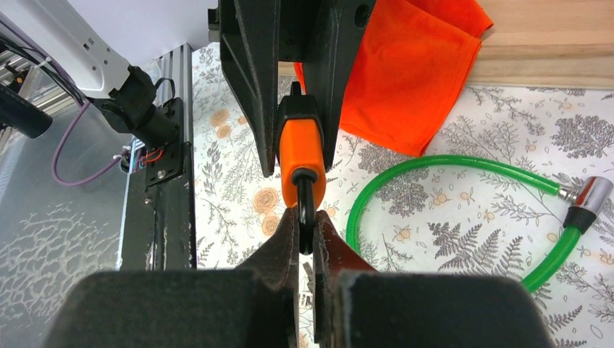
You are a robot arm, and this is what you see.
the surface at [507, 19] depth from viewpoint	46 centimeters
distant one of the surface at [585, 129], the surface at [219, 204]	the surface at [219, 204]
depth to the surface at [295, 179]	13 centimeters
